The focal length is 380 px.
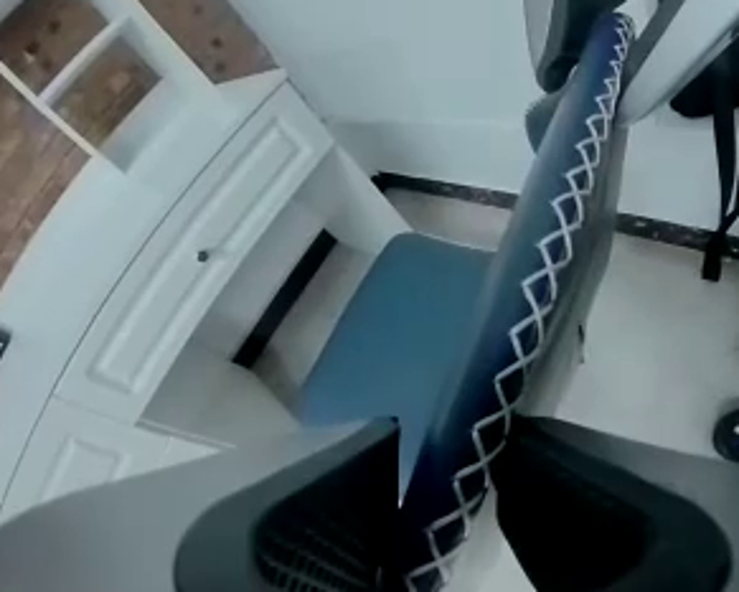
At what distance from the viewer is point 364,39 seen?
81.1cm

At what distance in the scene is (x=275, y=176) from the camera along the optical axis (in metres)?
0.623

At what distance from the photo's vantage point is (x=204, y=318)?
129.1 centimetres

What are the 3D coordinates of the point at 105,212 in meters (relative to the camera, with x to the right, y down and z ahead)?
(-0.571, -0.160, 0.744)

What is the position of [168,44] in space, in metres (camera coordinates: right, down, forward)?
(-0.467, -0.532, 0.703)

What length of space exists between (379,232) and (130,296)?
661 millimetres

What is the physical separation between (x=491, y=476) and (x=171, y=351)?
62.8 centimetres

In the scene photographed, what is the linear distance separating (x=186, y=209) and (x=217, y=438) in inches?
18.18

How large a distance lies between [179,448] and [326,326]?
2.378 ft

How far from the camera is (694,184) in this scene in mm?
569

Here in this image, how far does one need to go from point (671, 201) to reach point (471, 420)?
87.4 centimetres

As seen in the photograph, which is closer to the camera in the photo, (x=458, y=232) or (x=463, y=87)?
(x=463, y=87)

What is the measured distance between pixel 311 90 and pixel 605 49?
4.144 feet

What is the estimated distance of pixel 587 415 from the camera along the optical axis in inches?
28.72

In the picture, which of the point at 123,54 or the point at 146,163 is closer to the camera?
the point at 146,163

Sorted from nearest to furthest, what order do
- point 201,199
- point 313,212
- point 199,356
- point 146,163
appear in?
1. point 201,199
2. point 146,163
3. point 199,356
4. point 313,212

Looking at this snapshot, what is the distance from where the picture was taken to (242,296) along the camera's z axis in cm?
135.3

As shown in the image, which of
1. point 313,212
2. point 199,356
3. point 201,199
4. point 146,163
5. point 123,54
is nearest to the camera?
point 201,199

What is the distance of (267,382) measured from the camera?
138.4 cm

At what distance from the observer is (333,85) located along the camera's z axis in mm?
1074

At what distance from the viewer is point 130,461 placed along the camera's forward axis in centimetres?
61.5

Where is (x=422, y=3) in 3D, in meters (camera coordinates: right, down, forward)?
(0.087, -0.578, 0.617)

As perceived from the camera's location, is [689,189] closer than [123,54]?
Yes
